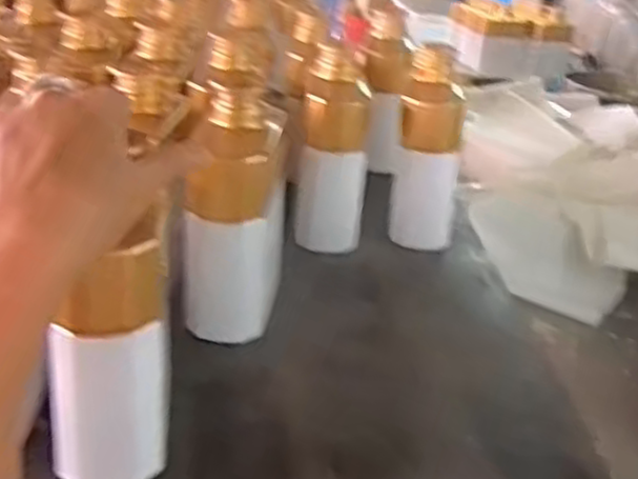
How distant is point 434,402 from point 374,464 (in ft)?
0.22

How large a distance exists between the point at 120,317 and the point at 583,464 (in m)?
0.26

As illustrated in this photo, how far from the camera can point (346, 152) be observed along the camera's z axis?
1.979ft

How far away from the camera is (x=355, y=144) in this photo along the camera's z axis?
23.81 inches

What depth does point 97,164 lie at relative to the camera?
324mm

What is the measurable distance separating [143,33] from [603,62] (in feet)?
4.37

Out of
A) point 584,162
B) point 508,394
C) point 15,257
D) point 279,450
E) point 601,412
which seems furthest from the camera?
point 584,162

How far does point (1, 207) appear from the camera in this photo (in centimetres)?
29.2

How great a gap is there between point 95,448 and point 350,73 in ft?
1.18

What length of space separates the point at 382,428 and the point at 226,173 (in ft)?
0.60

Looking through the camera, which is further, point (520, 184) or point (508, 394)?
point (520, 184)

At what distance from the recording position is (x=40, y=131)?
0.31m

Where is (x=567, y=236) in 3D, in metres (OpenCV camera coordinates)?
(0.325, -0.005, 0.982)

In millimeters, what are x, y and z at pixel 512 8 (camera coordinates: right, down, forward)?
(443, -526, 1661)

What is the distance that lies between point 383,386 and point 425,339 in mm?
64

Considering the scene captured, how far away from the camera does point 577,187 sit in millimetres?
976

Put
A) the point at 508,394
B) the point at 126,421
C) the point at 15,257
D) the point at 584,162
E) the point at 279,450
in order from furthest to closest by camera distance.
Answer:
the point at 584,162
the point at 508,394
the point at 279,450
the point at 126,421
the point at 15,257

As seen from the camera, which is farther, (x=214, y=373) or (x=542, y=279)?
(x=542, y=279)

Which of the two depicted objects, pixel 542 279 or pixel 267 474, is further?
pixel 542 279

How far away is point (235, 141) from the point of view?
0.49 m

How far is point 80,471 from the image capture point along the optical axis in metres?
0.39

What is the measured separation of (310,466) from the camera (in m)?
0.43

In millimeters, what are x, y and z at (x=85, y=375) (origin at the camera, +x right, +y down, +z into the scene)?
(-110, 63, 365)
